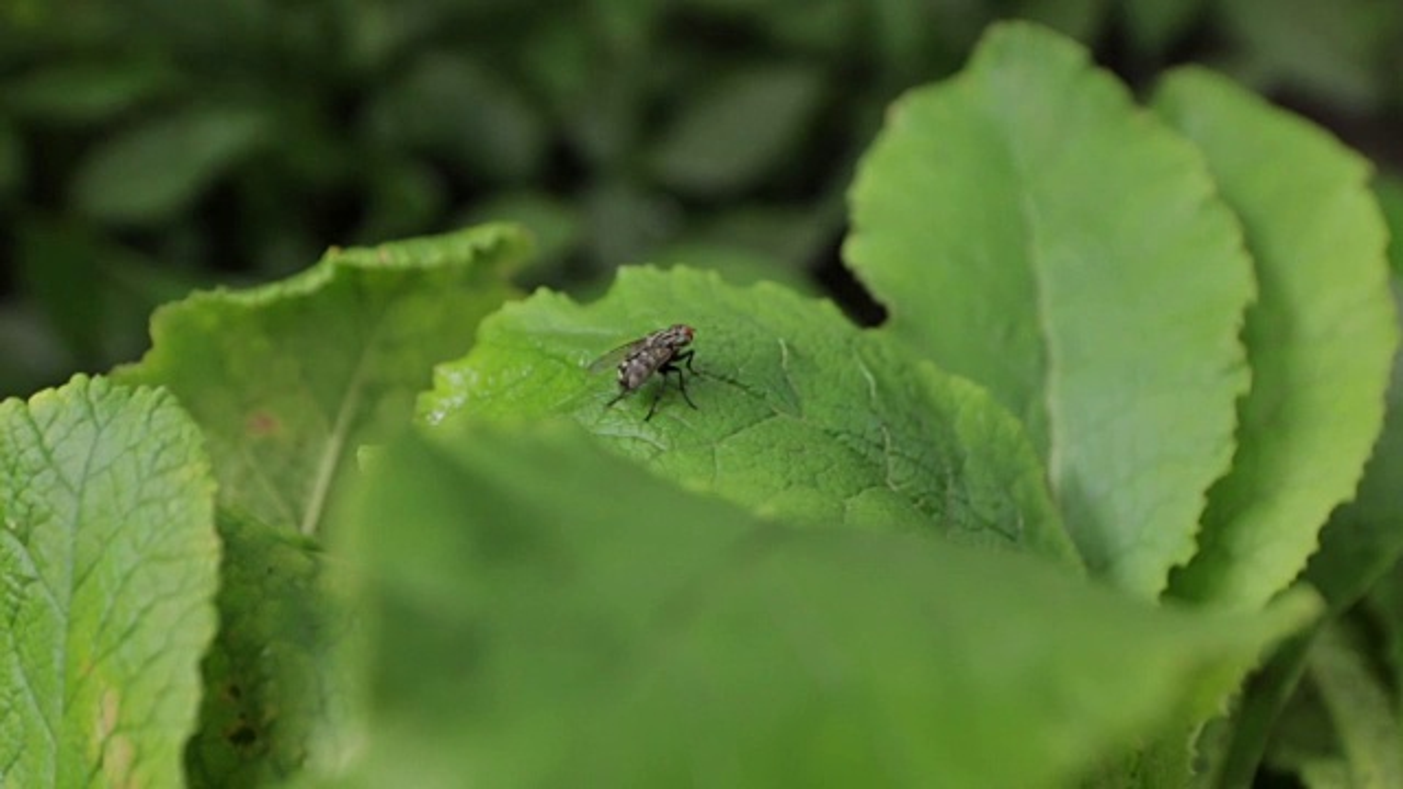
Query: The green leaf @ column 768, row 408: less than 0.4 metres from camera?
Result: Yes.
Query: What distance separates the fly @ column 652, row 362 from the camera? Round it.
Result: 0.23 metres.
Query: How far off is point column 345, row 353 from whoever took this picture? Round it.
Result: 0.27 metres.
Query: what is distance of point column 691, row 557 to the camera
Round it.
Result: 0.18 metres.
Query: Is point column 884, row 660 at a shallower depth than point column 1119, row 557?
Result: Yes.
